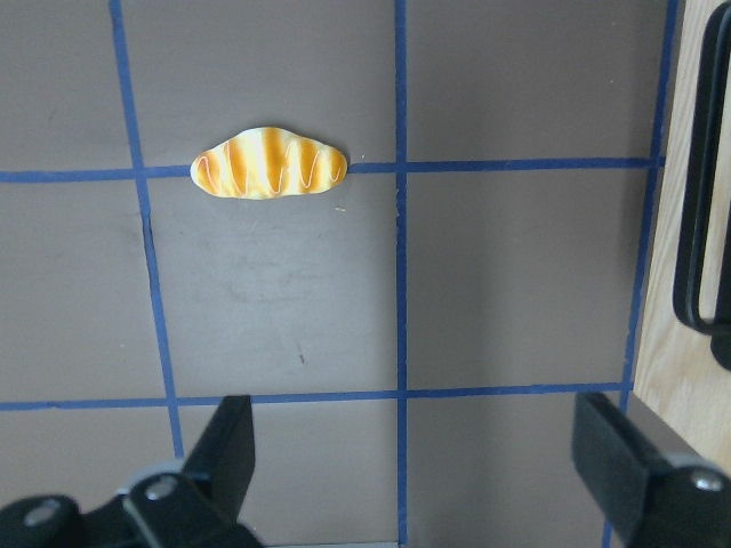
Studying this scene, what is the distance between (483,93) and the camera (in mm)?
483

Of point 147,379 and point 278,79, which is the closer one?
point 278,79

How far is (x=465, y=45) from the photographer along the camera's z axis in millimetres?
471

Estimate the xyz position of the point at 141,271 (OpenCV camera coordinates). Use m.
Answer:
(-0.226, -0.001, 0.517)

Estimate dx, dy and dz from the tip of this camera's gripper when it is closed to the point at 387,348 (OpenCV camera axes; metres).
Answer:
(0.002, 0.041, 0.394)

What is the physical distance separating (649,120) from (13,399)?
69.0 centimetres

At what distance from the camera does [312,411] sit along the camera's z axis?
57.0 centimetres

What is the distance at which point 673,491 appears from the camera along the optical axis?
0.10 metres

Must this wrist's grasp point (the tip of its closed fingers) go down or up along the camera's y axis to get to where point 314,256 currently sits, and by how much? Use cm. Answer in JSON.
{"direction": "up", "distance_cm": 5.4}

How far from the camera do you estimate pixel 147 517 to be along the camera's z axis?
0.295ft

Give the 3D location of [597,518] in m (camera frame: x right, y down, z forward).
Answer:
(0.263, 0.291, 0.628)

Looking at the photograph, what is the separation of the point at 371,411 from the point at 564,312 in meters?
0.23

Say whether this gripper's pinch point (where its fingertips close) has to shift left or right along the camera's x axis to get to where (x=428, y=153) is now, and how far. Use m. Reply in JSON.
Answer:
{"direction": "right", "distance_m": 0.039}

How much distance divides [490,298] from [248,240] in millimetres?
247

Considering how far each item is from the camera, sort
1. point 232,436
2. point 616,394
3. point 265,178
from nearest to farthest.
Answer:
point 232,436 < point 265,178 < point 616,394

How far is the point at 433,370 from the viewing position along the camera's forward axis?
56.2 cm

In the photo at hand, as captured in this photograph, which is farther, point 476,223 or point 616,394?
point 616,394

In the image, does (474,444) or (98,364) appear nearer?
(98,364)

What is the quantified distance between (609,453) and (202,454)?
0.297ft

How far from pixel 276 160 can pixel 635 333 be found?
406 millimetres

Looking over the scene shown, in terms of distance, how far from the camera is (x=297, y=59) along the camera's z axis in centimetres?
46.8

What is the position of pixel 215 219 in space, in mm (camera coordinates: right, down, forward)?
(-151, -50, 505)

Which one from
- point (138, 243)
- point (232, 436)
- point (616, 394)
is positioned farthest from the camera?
point (616, 394)

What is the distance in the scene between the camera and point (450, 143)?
1.623 feet

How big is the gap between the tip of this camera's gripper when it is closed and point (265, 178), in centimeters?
35.0

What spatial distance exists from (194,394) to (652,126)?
1.718 feet

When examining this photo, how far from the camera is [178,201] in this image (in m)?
0.50
